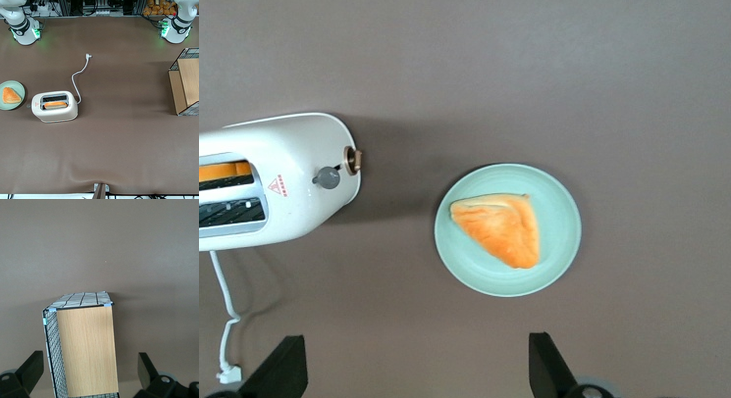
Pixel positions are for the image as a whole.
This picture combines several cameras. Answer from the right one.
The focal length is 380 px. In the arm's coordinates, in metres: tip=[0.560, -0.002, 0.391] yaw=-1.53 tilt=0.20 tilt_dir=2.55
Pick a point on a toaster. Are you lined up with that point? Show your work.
Toaster: at (244, 180)
Spot straight below the gripper: (471, 159)
Error right in the image ≈ -0.240 m
Error up in the image ≈ 0.004 m
Image right, in the arm's axes = (cos(yaw), sin(yaw)) = (cos(-1.53), sin(-1.53)) = (0.041, -0.999)
Image up, in the arm's axes = (-sin(yaw), cos(yaw)) = (0.999, 0.041)
Move = error right × image right + error up × image up = -0.240 × (0.041, -0.999) + 0.004 × (0.999, 0.041) = (-0.006, 0.240) m
Target = tip + move = (0.560, -0.002) + (-0.006, 0.240) = (0.554, 0.238) m
Distance to move = √((-0.006)² + 0.240²) = 0.240 m
Lined up (within 0.02 m)? 0.240 ≥ 0.02, so no
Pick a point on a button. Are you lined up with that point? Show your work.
Button: at (328, 177)
Spot straight below the gripper: (471, 159)
Error right in the image ≈ -0.144 m
Error up in the image ≈ 0.008 m, after correcting for the viewing angle (in raw pixels, the point is below the landing spot)
Image right, in the arm's axes = (cos(yaw), sin(yaw)) = (cos(-1.53), sin(-1.53)) = (0.041, -0.999)
Image up, in the arm's axes = (-sin(yaw), cos(yaw)) = (0.999, 0.041)
Move = error right × image right + error up × image up = -0.144 × (0.041, -0.999) + 0.008 × (0.999, 0.041) = (0.002, 0.144) m
Target = tip + move = (0.560, -0.002) + (0.002, 0.144) = (0.562, 0.142) m
Distance to move = √(0.002² + 0.144²) = 0.144 m
Lined up (within 0.02 m)? 0.144 ≥ 0.02, so no
